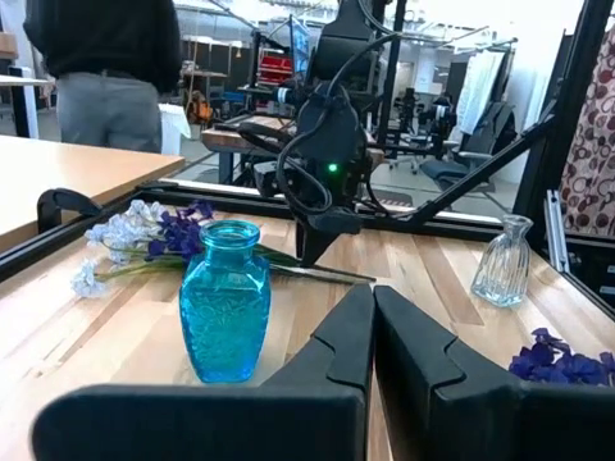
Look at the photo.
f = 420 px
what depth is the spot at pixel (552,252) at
Around 0.670 meters.
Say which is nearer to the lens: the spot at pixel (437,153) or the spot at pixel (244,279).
The spot at pixel (244,279).
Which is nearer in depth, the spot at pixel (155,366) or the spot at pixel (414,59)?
The spot at pixel (155,366).
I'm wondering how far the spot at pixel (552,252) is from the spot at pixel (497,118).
Around 2.771 meters.
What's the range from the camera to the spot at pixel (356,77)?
Around 0.452 meters.
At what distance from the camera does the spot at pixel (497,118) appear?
Around 3.074 meters.
